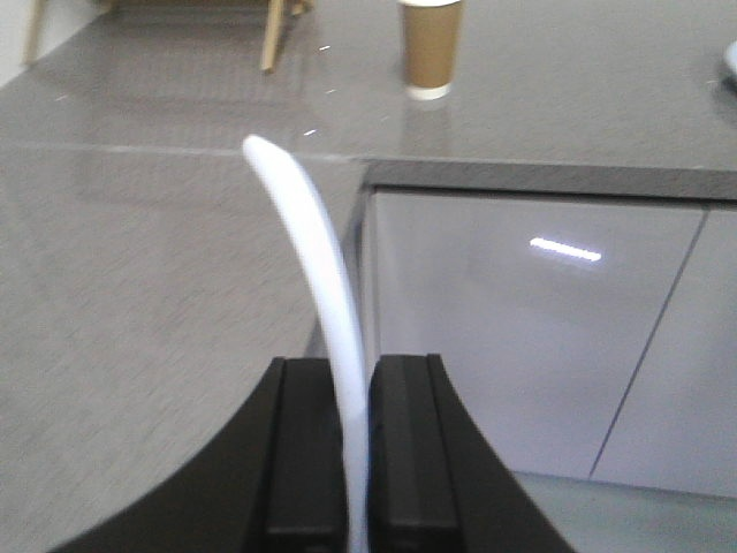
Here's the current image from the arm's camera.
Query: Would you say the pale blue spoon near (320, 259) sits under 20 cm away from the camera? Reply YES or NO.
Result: YES
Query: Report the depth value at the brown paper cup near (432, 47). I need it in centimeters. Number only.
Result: 76.7
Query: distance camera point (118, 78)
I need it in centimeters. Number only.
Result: 92.9
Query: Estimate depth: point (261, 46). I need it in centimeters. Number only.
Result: 101.9
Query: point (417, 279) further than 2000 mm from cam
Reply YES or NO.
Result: NO
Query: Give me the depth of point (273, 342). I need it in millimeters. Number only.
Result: 518
